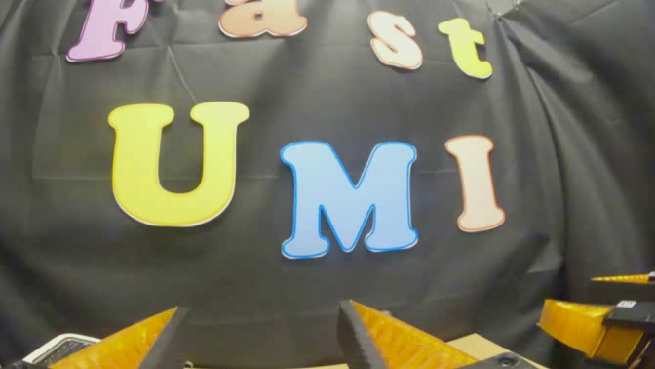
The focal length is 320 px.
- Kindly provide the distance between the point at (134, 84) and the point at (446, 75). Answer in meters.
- Roughly 0.92 m.
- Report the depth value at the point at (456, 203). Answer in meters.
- Roughly 0.81 m.
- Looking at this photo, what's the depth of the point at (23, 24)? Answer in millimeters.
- Roughly 504 mm.
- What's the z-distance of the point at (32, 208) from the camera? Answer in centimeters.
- Roughly 49 cm.
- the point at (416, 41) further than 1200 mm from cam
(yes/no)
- No.
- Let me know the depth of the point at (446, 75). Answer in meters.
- Roughly 0.90 m.
